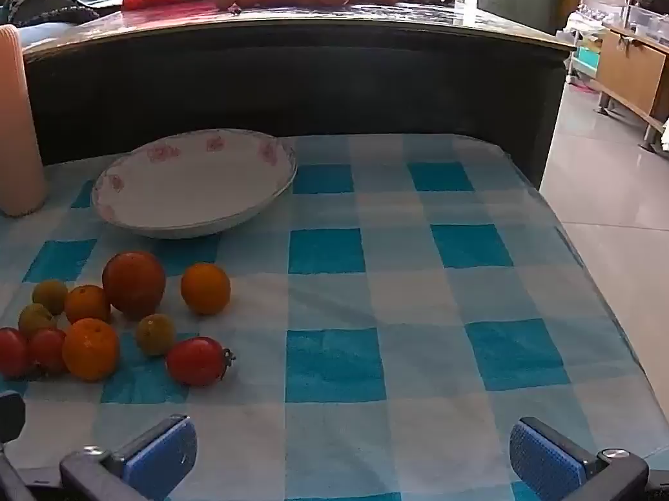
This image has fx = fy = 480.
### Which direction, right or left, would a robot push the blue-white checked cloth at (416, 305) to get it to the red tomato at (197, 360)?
left

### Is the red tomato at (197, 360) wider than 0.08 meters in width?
no

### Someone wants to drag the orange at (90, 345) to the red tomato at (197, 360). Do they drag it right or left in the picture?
right

